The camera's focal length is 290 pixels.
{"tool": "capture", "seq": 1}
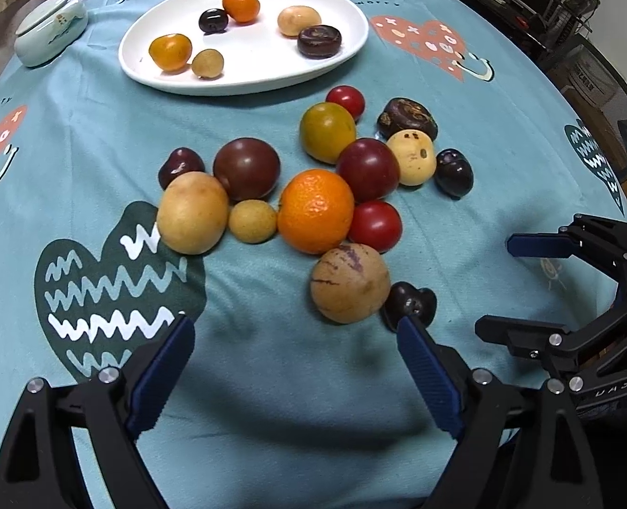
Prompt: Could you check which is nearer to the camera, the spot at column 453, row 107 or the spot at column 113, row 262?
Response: The spot at column 113, row 262

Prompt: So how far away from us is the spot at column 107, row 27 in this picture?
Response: 23.4cm

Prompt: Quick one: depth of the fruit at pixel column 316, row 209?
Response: 14.0cm

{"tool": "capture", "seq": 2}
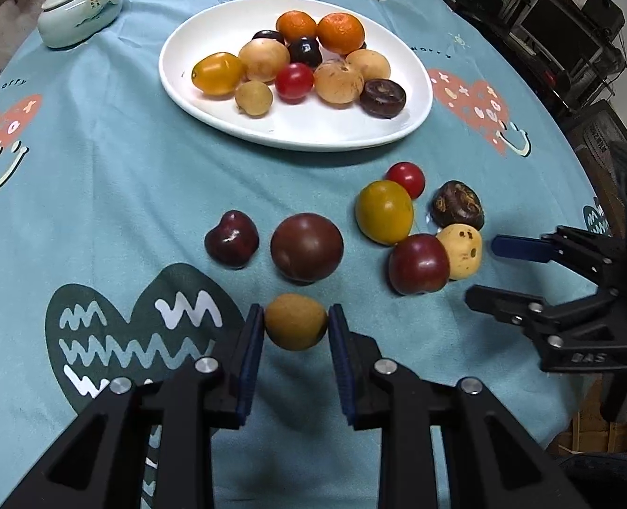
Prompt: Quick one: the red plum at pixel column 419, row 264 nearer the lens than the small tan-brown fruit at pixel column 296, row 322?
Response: Nope

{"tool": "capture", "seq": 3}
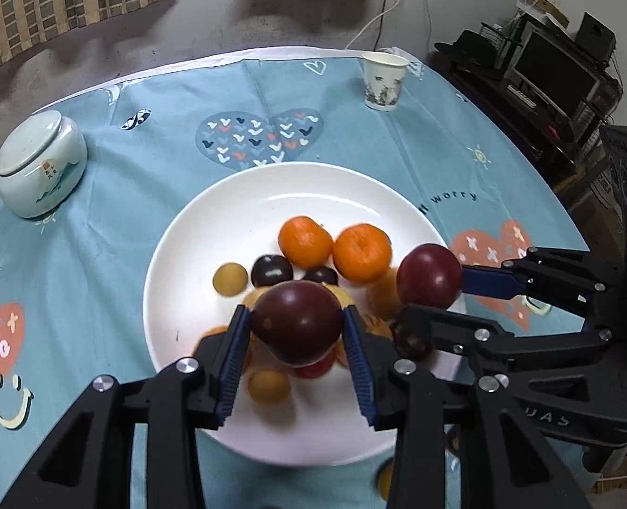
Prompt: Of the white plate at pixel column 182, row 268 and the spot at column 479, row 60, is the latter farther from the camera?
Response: Yep

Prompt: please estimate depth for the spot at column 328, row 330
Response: 11.3cm

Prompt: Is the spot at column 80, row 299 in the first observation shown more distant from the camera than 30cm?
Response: Nope

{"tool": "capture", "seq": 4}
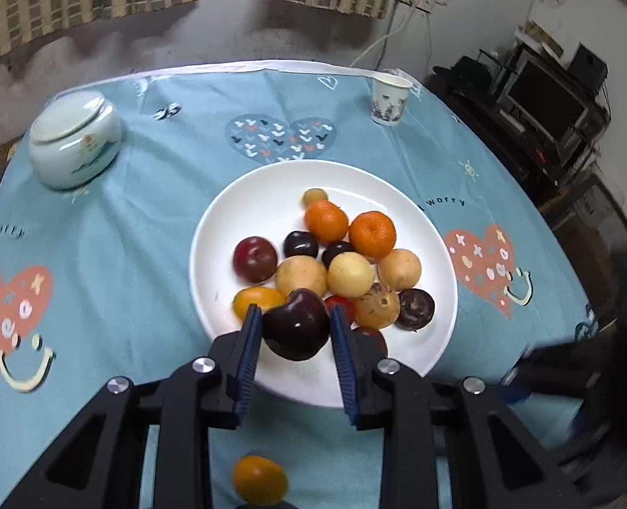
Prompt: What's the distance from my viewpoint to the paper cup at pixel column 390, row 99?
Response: 41.9cm

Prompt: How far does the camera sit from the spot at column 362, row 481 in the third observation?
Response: 16.5cm

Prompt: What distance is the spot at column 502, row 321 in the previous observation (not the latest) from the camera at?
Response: 25.0cm

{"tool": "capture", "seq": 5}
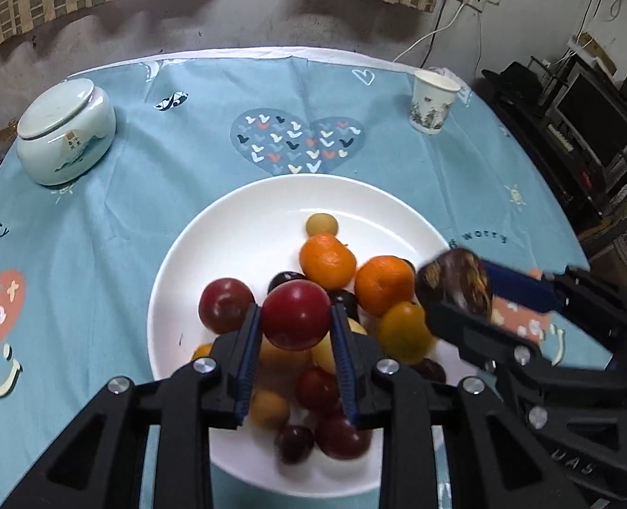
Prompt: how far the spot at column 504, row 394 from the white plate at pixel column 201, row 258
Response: 20.8cm

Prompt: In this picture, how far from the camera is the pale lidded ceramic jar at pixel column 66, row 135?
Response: 18.8cm

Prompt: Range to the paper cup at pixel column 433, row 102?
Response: 33.6cm

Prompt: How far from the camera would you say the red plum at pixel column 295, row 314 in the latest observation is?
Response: 11.0cm

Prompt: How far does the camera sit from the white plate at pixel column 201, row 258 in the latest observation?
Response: 20.9cm

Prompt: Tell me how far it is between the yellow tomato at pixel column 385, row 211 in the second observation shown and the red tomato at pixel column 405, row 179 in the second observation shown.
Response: 4.1cm

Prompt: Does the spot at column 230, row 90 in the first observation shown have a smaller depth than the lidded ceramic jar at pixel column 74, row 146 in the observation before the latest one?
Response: Yep

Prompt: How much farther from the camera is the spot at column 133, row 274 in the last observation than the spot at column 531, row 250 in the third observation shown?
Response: 5.7cm

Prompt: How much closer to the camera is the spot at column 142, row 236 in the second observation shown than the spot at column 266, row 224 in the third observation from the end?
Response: 9.7cm

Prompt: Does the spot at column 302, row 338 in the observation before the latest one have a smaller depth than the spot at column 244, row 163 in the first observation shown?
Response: Yep

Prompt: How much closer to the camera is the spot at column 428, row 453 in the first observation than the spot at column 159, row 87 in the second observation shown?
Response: 5.8cm

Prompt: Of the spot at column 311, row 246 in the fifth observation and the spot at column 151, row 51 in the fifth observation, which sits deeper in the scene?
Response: The spot at column 151, row 51 in the fifth observation

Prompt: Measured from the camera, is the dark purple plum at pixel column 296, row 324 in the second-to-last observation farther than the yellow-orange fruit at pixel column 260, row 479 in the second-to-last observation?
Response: Nope

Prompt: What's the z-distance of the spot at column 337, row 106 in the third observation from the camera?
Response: 38.1cm

